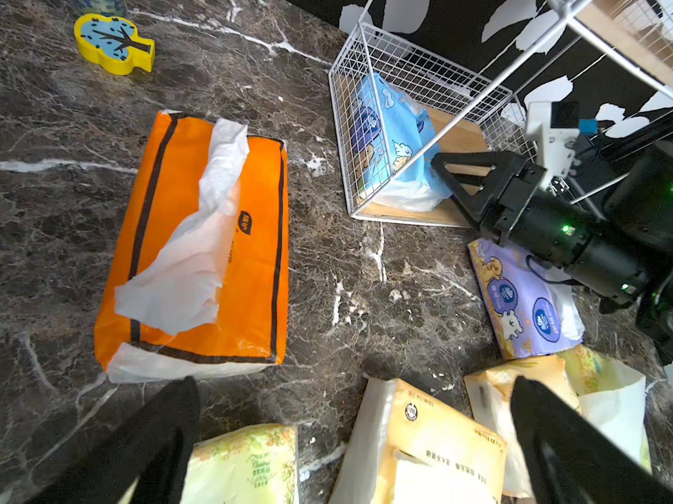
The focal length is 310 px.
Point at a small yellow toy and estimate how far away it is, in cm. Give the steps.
Location: (111, 46)
Edge pixels: (110, 72), (117, 17)
Size in pixels = sqrt((117 - 110)^2 + (72 - 17)^2) = 55 px
True size ≈ 5.1 cm
Distance = focal length * true size / size in pixels = 310 * 5.1 / 55 = 28.7 cm
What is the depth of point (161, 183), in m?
0.188
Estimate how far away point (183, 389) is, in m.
0.086
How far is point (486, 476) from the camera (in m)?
0.238
